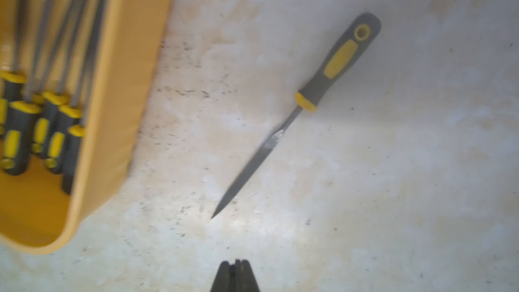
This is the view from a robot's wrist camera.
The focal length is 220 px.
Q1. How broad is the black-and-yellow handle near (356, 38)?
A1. approx. 1.5 cm

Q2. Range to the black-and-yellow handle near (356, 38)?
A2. approx. 13.4 cm

